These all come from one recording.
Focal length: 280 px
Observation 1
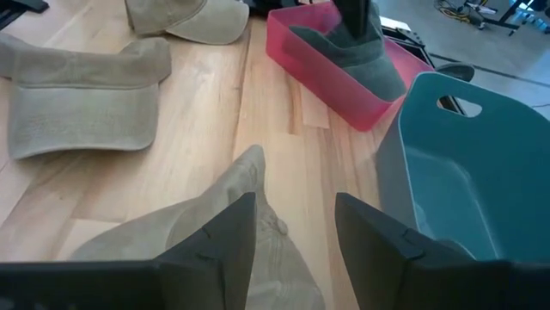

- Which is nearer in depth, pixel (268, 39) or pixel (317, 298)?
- Pixel (317, 298).
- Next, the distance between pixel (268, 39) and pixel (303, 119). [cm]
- 16.6 cm.
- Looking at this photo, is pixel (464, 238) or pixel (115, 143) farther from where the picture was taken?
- Pixel (464, 238).
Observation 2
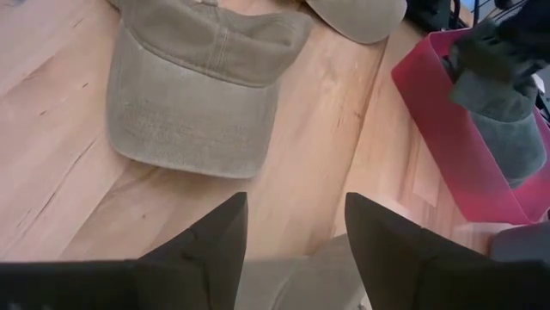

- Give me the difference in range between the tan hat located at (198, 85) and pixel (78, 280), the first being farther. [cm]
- 17.0 cm.
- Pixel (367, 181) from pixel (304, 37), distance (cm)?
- 16.6 cm.
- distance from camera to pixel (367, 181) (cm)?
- 31.1 cm.
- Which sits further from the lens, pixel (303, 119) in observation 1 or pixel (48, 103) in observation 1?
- Pixel (303, 119) in observation 1.
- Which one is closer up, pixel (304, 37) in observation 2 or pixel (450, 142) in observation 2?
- Pixel (304, 37) in observation 2.
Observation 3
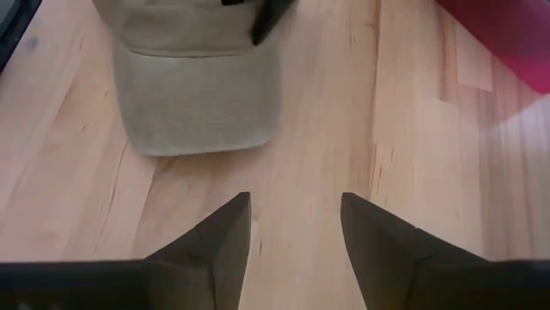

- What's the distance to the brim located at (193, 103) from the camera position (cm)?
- 21.0 cm.
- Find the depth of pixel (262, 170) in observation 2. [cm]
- 25.8 cm.
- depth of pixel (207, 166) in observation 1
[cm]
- 32.0 cm.
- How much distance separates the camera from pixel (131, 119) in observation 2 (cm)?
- 19.0 cm.
